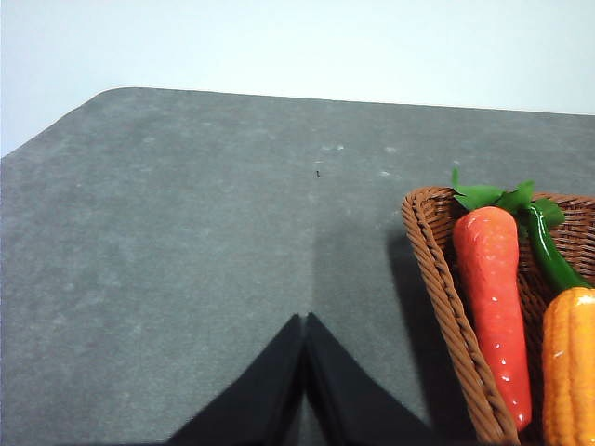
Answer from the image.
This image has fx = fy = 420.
Assess if pixel (506, 261) is at a larger distance from the camera than pixel (374, 85). No.
Distance, pixel (31, 36) to pixel (496, 163)? Answer in a sentence. They're about 28.5 in apart.
Could you estimate how far pixel (307, 281) is from the camera? Answer in a sentence. It's roughly 12.8 in from the lens.
For this image, determine the depth of pixel (31, 36). Answer in a sentence. That's 26.3 in.
is pixel (169, 176) behind pixel (496, 163) depth-wise No.
For this image, determine the depth of pixel (156, 335). Answer in a sentence. Pixel (156, 335) sits about 10.7 in away.
